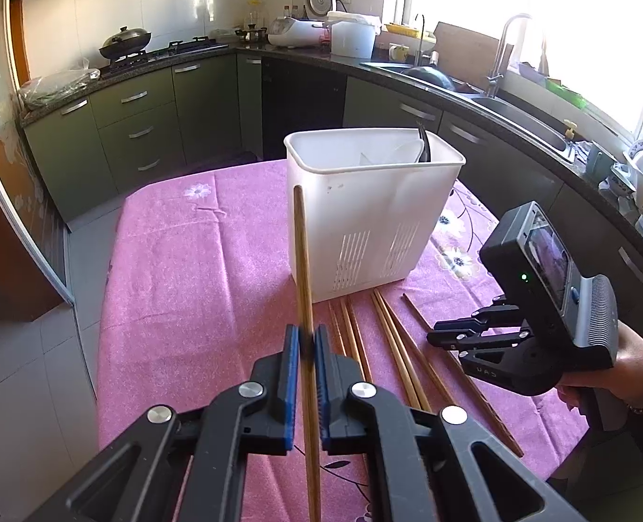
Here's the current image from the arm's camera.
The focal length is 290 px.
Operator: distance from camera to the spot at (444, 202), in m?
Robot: I'd say 0.241 m.
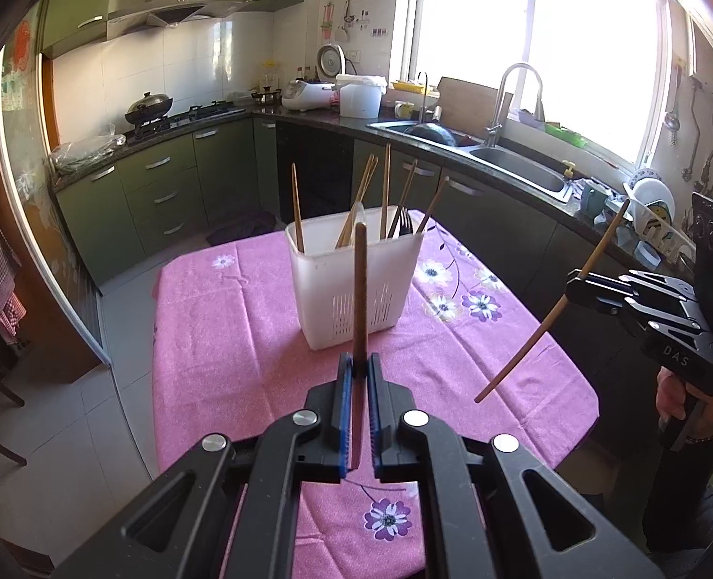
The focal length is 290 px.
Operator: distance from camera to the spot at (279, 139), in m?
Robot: I'd say 1.395 m.
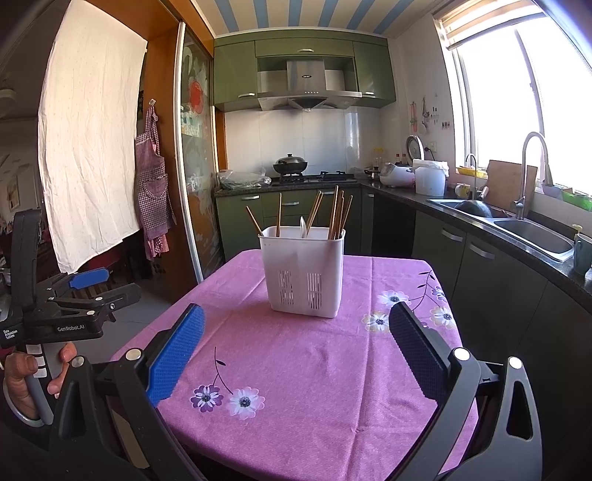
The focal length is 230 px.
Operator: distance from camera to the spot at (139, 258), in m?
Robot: I'd say 2.054 m.
